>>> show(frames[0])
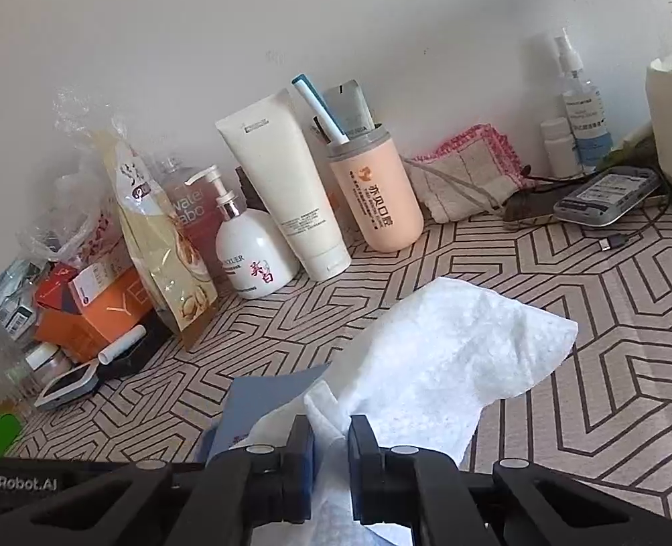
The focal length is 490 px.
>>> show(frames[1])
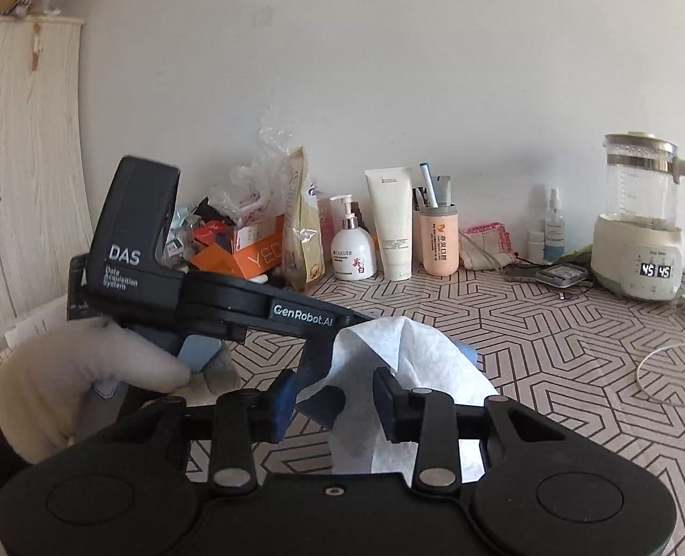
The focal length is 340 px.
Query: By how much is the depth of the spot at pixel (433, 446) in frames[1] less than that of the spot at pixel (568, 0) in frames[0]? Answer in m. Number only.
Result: 0.335
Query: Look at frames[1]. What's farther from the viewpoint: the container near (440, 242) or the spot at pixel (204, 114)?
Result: spot at pixel (204, 114)
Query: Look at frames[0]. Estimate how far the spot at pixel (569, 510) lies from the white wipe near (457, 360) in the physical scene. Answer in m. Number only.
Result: 0.087
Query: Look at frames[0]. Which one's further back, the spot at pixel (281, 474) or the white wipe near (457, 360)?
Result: white wipe near (457, 360)
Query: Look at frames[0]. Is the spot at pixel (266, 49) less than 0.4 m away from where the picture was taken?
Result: no
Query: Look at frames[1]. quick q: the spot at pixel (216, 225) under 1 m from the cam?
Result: yes
